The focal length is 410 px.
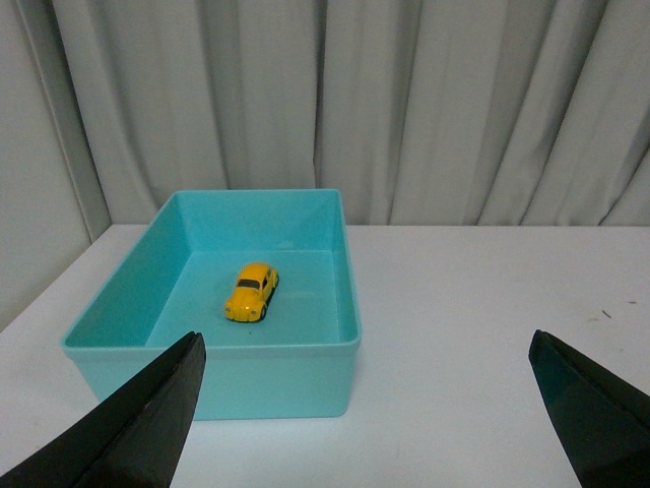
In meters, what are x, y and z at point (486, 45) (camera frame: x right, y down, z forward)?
(0.209, -0.264, 0.519)

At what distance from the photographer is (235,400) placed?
349mm

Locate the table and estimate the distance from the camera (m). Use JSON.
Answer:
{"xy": [488, 336], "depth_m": 0.469}

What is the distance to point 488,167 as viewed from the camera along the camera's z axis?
63.2cm

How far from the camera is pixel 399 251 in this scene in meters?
0.642

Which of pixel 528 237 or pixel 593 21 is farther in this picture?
pixel 528 237

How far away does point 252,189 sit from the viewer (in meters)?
0.627

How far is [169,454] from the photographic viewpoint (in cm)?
8.3

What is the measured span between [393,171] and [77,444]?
602mm

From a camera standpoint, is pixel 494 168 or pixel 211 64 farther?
pixel 494 168

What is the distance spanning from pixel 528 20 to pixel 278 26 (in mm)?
319

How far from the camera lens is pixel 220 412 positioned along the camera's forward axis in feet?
1.187

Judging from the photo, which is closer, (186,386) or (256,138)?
(186,386)

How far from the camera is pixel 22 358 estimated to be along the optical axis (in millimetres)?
434

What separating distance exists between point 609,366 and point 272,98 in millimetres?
518

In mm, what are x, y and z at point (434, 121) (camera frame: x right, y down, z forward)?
(155, -182, 574)

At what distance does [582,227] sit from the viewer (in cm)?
68.3

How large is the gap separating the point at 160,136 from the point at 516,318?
54.7 cm
